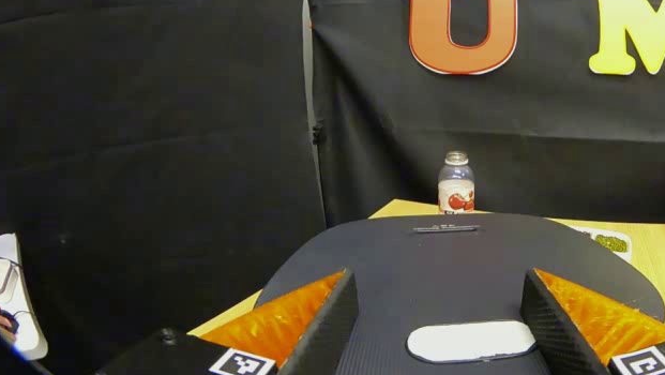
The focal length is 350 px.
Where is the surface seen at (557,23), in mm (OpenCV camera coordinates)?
(458, -400, 530)

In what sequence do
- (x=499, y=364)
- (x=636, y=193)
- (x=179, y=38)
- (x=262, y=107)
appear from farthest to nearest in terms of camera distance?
(x=262, y=107), (x=179, y=38), (x=636, y=193), (x=499, y=364)

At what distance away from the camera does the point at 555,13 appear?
52.5 cm

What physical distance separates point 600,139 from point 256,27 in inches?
35.25

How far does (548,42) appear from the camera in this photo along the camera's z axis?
1.826 feet

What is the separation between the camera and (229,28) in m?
0.765

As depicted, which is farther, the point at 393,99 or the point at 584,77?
the point at 393,99

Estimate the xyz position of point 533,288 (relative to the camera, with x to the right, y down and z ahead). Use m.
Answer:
(0.082, 0.054, 0.124)

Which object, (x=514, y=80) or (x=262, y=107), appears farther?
(x=262, y=107)

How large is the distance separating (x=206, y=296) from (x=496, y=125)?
3.172 ft

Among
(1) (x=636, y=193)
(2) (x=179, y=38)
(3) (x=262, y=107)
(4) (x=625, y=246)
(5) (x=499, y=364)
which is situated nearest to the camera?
(5) (x=499, y=364)

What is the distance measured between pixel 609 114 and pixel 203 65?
37.78 inches

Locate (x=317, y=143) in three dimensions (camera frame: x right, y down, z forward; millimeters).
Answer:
(-46, -142, 986)

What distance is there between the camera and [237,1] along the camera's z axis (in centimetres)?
74.4

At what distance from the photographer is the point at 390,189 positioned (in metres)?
0.906

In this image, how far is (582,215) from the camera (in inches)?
24.83

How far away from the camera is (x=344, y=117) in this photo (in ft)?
2.930

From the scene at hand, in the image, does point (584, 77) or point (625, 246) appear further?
point (584, 77)

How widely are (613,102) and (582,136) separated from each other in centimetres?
11.4

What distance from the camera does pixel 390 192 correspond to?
90.9 cm

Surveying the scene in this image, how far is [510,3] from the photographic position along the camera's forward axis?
0.573 metres

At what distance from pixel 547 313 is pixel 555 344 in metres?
0.016

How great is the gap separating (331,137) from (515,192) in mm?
520
